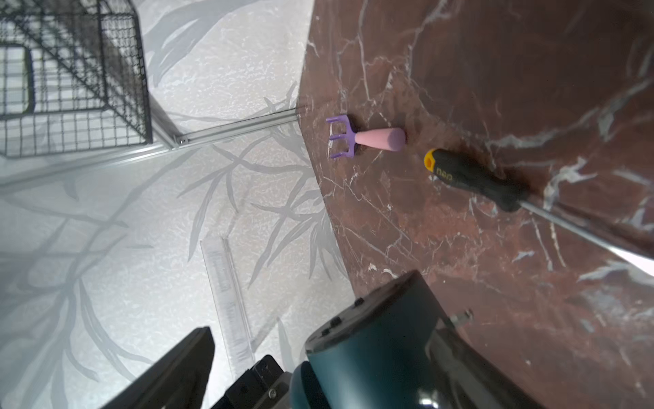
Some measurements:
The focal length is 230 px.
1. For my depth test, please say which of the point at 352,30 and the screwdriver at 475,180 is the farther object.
the point at 352,30
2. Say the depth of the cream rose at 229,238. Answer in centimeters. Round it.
I don't see the cream rose anywhere in the frame.
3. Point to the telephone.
I can't see the telephone here.
